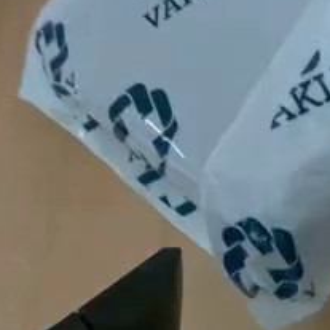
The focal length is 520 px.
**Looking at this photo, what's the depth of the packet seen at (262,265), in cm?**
~10.3 cm

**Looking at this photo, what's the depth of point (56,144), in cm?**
~18.4 cm

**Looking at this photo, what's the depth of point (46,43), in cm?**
~14.3 cm

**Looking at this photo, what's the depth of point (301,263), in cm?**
~10.2 cm

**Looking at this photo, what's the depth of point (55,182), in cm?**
~18.1 cm

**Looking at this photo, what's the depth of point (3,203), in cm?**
~19.0 cm

